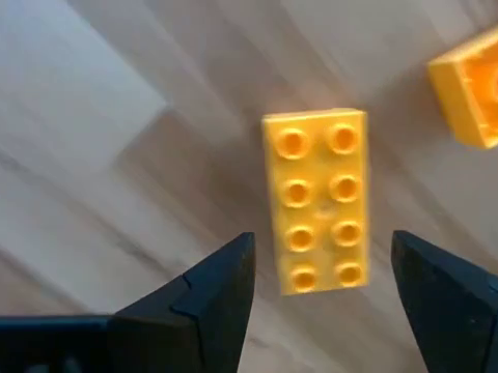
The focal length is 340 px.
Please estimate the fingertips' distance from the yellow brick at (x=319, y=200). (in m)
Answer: Roughly 0.015 m.
